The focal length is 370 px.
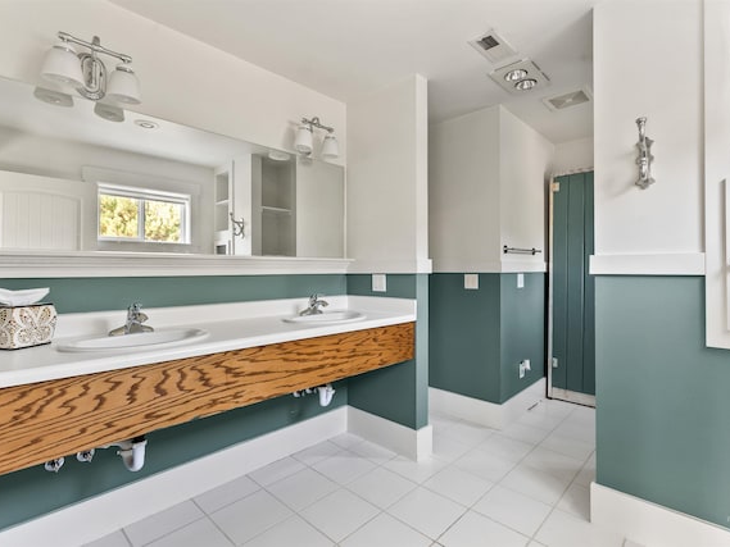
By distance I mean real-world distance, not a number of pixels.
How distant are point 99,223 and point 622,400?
2343 millimetres

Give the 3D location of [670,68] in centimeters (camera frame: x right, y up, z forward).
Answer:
(122, 82, 144)

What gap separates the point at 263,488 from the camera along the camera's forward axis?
1947 mm

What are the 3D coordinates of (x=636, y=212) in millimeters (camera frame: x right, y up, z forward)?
(1149, 260, 1530)

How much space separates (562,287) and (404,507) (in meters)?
2.30

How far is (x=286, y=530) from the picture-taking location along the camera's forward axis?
1626 mm

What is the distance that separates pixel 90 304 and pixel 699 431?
97.9 inches

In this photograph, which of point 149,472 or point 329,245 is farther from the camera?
point 329,245

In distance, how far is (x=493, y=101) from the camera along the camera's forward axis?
2.58 m

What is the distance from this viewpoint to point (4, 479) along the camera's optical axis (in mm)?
1437

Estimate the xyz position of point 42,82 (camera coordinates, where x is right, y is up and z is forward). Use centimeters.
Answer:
(-124, 74, 149)

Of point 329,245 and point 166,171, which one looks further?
point 329,245

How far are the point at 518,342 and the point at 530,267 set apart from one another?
0.64 metres

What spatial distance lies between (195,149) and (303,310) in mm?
1054

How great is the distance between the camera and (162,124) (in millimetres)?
1764

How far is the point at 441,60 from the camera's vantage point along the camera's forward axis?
6.77 feet

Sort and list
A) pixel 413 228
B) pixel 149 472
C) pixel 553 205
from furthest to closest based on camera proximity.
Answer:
pixel 553 205 → pixel 413 228 → pixel 149 472

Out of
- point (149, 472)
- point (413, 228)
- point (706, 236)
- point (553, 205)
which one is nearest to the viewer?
point (706, 236)

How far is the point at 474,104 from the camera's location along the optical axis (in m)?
2.63

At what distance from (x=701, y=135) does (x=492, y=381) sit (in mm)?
1896

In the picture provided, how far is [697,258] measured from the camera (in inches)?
54.2

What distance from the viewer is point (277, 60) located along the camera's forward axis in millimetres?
2078

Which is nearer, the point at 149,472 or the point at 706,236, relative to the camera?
the point at 706,236
